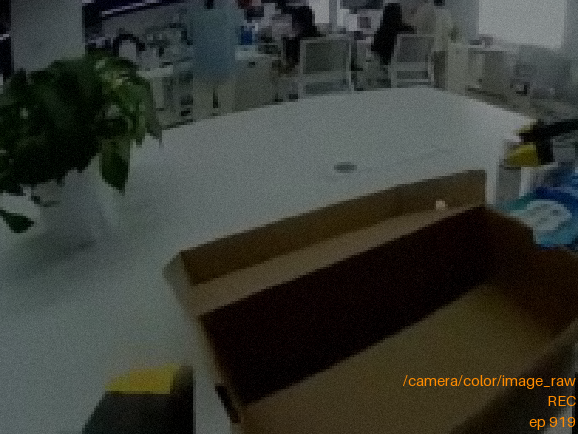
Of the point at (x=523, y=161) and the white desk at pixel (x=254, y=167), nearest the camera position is the point at (x=523, y=161).
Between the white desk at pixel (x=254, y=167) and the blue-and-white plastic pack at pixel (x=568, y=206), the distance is 22 inches.
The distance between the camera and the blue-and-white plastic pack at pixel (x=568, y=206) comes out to 14 inches.
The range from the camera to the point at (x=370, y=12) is 130 inches.
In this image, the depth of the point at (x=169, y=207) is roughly 23 inches.
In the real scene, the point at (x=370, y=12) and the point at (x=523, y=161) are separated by 145 inches, point to point.
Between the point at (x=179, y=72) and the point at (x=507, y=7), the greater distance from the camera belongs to the point at (x=507, y=7).
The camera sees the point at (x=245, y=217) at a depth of 20 inches.
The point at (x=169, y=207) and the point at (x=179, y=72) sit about 102 inches from each other.
